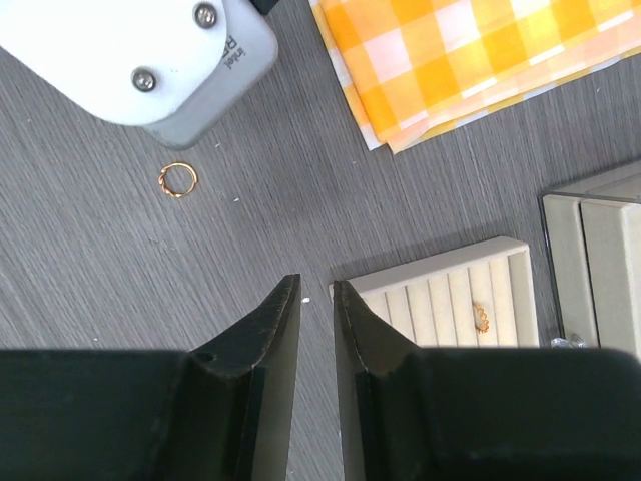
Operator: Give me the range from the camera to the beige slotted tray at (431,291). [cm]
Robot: approximately 26.3 cm
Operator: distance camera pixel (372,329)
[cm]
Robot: approximately 9.4 cm
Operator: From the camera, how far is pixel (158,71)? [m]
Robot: approximately 0.087 m
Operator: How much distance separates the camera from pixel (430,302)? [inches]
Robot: approximately 10.4 in
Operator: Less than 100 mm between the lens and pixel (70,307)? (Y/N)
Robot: N
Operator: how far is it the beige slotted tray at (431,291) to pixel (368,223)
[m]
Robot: approximately 0.062 m
